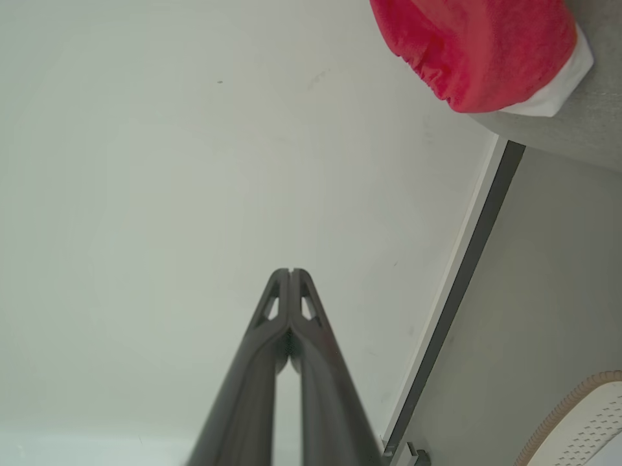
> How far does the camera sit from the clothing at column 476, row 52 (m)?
Roughly 0.199 metres.
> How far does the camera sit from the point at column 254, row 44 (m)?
Roughly 0.537 metres.
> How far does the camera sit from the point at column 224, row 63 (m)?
Roughly 0.542 metres.
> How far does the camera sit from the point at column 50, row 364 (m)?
Roughly 0.743 metres.
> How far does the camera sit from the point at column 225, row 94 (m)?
Roughly 0.560 metres.
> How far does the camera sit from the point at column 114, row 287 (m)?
Roughly 0.683 metres.
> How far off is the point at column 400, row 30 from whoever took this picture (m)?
About 0.240 metres from the camera.
